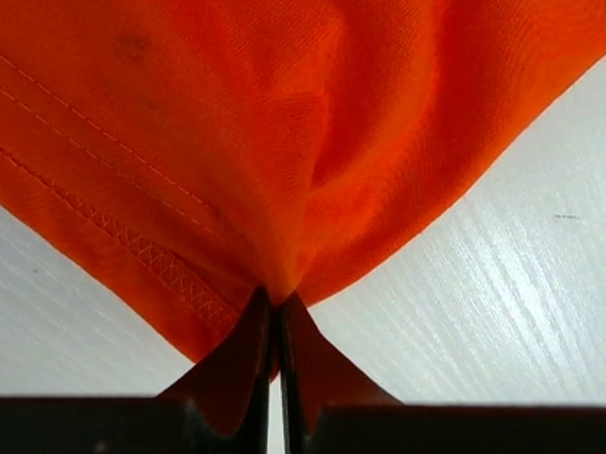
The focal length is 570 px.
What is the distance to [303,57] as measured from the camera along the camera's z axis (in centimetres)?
11.1

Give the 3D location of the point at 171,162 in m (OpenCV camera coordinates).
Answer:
(-0.028, -0.014, 0.121)

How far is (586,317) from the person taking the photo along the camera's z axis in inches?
6.86

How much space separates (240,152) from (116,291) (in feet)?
0.162

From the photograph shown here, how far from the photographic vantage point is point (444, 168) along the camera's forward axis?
0.422 feet

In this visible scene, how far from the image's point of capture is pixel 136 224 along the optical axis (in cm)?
12.9

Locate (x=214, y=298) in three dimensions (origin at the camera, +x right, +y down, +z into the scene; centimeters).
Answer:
(-2.2, 1.8, 14.2)

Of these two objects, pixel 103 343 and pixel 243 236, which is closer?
pixel 243 236

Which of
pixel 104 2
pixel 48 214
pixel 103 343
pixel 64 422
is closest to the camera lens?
pixel 64 422

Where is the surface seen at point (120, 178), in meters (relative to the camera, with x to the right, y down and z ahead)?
(-0.040, -0.011, 0.124)

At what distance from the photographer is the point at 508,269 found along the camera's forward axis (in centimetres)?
15.9

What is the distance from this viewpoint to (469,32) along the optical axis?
0.368 ft

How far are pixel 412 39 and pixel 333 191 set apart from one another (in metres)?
0.037

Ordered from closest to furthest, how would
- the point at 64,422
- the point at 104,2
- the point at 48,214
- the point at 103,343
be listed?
1. the point at 64,422
2. the point at 104,2
3. the point at 48,214
4. the point at 103,343

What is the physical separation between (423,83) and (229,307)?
71mm

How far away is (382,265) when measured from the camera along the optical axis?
0.496 feet

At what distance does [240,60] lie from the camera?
0.362 ft

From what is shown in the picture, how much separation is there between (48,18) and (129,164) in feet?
0.106

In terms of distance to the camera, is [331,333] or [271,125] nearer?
[271,125]

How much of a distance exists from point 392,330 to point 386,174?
5.5 cm

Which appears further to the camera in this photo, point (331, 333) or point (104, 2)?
point (331, 333)

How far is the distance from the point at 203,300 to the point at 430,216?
5.9 cm

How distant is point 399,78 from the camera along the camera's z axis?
0.112 metres
